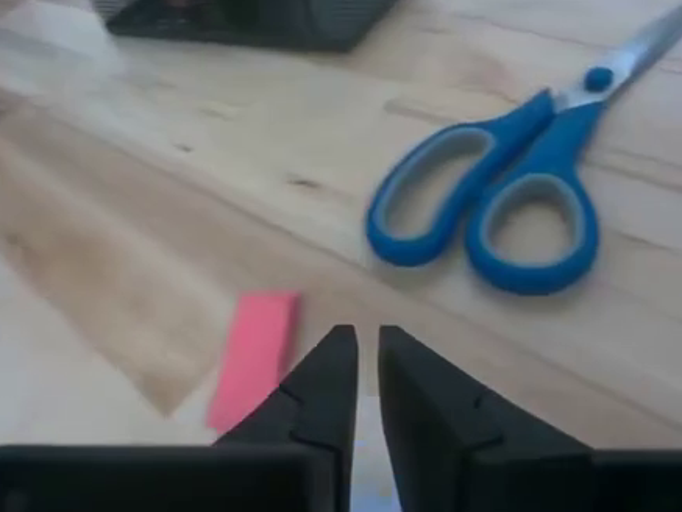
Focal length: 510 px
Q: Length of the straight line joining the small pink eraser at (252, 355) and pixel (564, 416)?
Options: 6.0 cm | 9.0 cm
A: 9.0 cm
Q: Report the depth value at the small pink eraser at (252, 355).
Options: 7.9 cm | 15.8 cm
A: 15.8 cm
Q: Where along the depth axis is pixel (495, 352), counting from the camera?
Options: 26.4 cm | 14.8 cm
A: 14.8 cm
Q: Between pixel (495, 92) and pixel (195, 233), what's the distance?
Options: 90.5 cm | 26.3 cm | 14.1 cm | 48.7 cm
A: 14.1 cm
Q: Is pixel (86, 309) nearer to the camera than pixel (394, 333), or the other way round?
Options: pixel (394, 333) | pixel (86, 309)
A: pixel (394, 333)
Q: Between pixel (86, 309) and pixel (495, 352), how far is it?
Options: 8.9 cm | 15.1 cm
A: 15.1 cm
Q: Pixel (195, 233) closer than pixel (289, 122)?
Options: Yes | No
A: Yes
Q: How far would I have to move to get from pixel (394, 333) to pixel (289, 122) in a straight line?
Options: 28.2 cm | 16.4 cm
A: 16.4 cm
